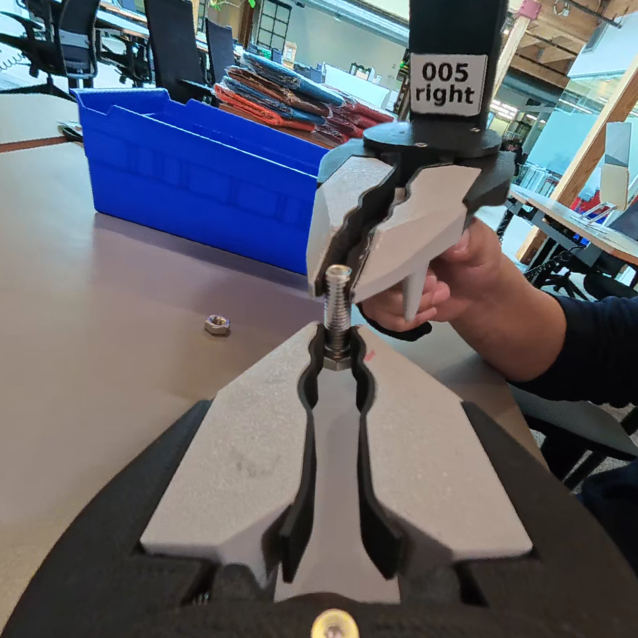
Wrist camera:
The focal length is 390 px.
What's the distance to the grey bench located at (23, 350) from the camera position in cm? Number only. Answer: 24
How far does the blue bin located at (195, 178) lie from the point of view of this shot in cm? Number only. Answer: 39
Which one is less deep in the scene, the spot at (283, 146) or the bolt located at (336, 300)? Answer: bolt located at (336, 300)
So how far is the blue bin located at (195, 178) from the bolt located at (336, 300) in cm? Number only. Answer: 31
